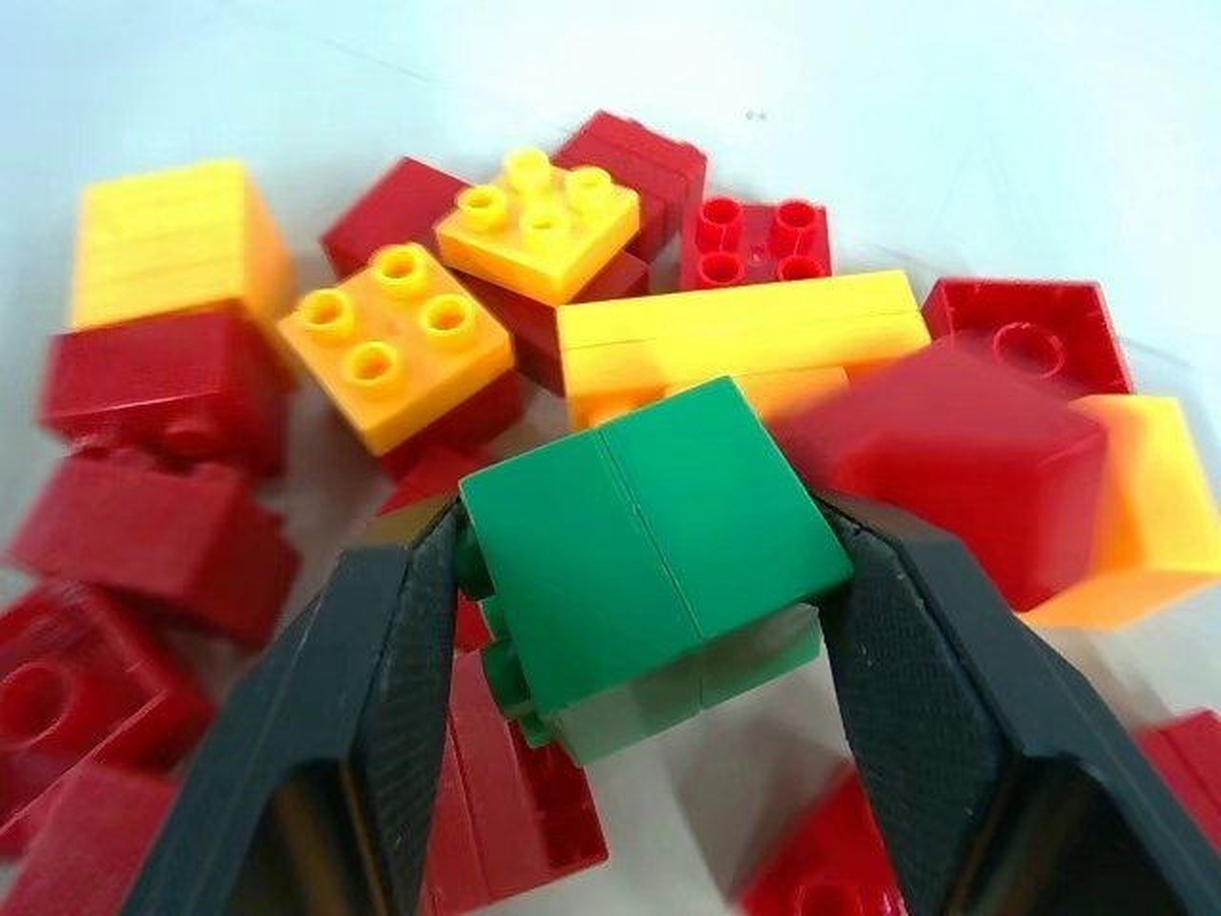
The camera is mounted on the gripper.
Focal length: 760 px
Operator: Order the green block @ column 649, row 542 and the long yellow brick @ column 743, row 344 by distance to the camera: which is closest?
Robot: The closer one is the green block.
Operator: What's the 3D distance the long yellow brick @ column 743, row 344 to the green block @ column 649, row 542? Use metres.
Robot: roughly 0.056m
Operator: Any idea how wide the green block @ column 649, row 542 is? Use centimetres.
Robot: My estimate is 4.5cm.
